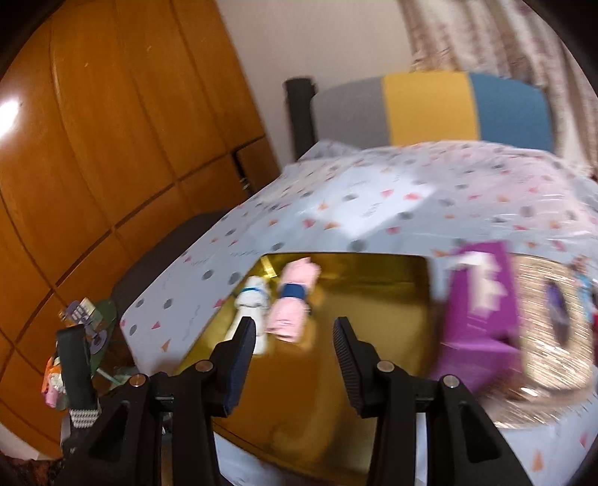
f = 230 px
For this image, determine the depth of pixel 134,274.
The camera is 65.4 centimetres from pixel 134,274.
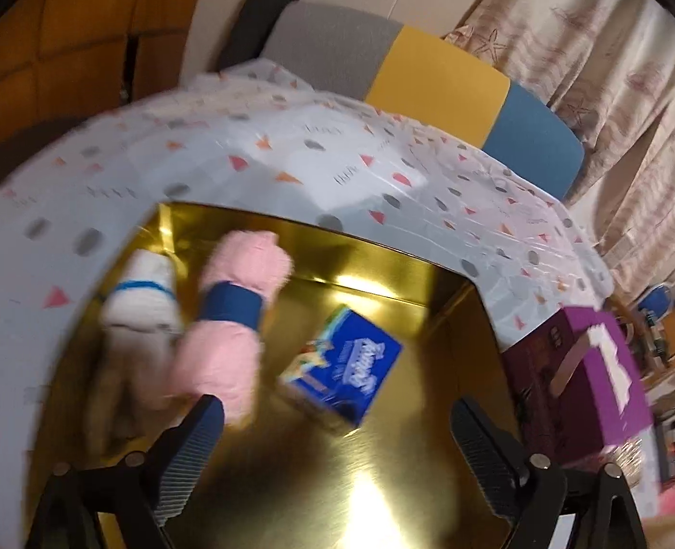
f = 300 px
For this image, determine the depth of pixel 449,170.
The camera is 67.0 centimetres from pixel 449,170.
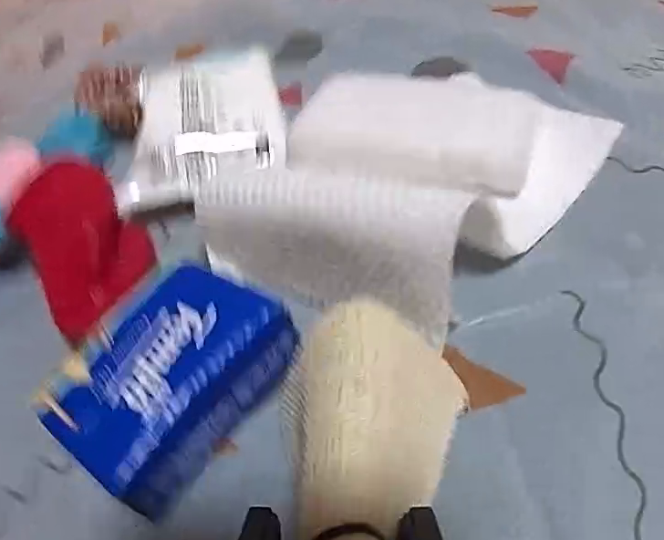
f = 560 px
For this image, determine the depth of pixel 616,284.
The camera is 17.2 centimetres from pixel 616,284.
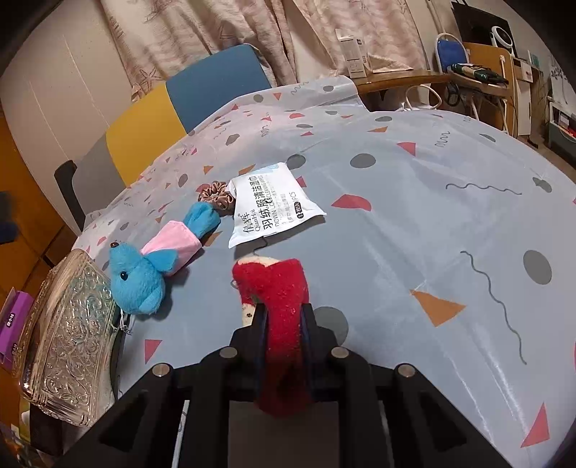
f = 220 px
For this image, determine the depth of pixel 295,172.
The camera is 26.8 centimetres from pixel 295,172.
